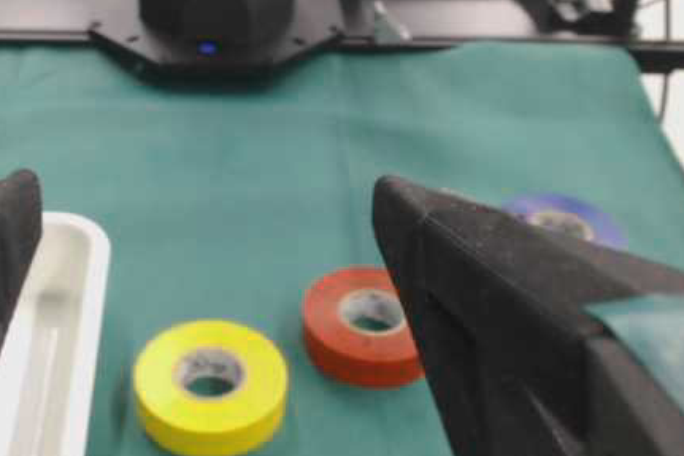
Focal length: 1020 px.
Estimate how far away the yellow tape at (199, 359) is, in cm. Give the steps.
Real size ≈ 7.3 cm
Edges: (135, 389), (286, 389)
Size in the image = 286 - 135 = 151 px
Depth = focal length × real size / size in the image = 1020 × 7.3 / 151 = 49.3 cm
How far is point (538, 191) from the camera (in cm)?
67.6
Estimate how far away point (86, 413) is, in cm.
45.3
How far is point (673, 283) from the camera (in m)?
0.106
